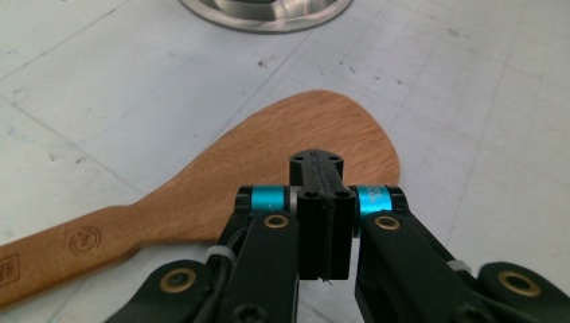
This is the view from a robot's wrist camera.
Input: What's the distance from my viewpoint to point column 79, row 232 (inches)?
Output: 4.8 inches
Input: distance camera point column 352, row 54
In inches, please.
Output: 7.7 inches
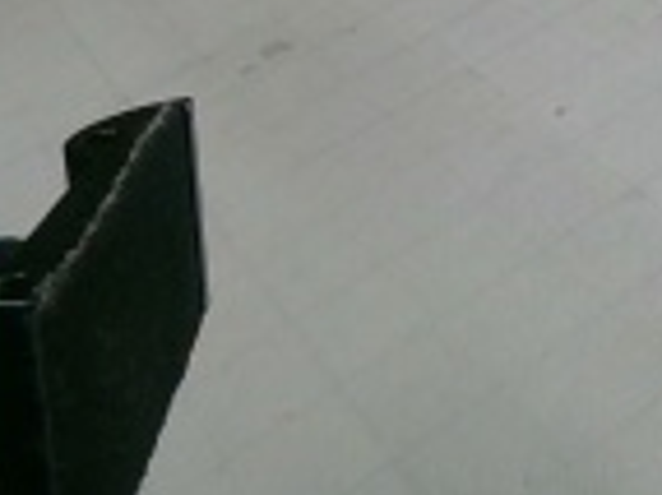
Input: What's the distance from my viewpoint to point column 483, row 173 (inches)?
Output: 8.5 inches
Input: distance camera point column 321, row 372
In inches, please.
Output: 7.5 inches
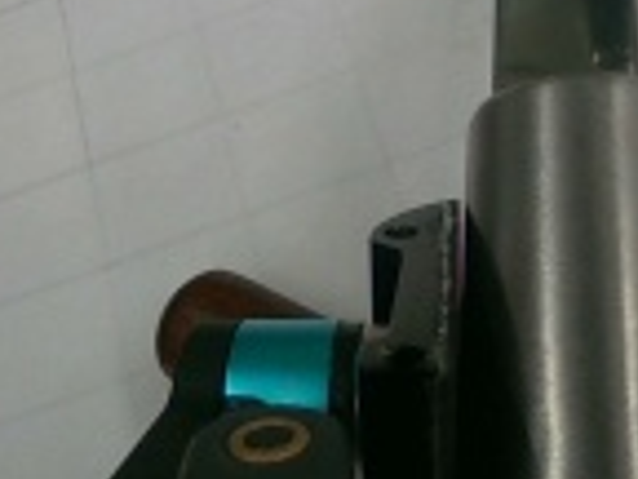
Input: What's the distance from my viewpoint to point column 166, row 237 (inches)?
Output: 6.4 inches
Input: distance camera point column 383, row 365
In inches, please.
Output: 2.8 inches
